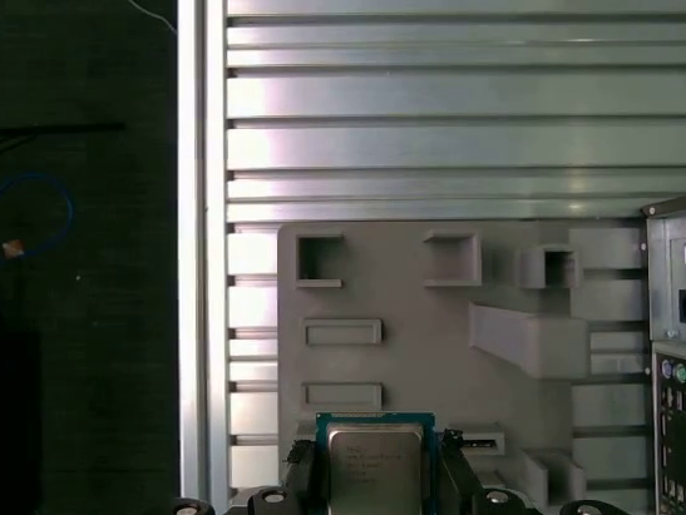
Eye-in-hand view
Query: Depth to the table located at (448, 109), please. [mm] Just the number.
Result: 383
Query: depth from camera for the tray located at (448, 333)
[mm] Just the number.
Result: 367
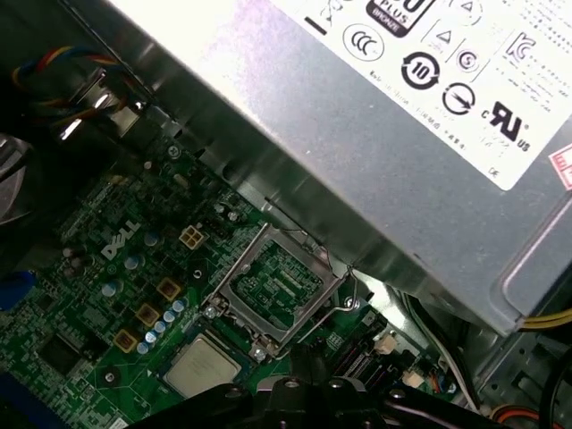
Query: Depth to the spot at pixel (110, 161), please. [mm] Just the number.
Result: 173
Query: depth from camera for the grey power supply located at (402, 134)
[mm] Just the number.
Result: 61
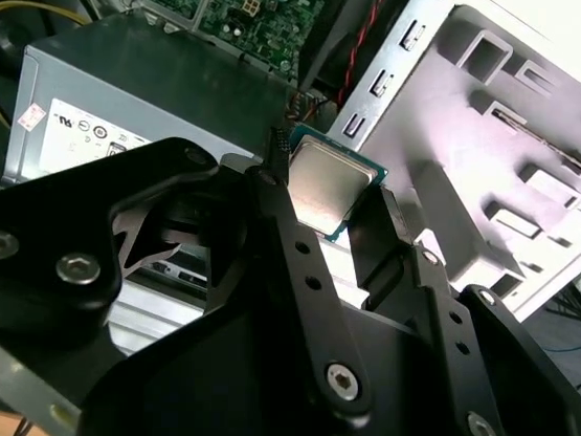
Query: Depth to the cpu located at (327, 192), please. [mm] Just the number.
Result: 154
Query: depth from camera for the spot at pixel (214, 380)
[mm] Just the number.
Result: 64
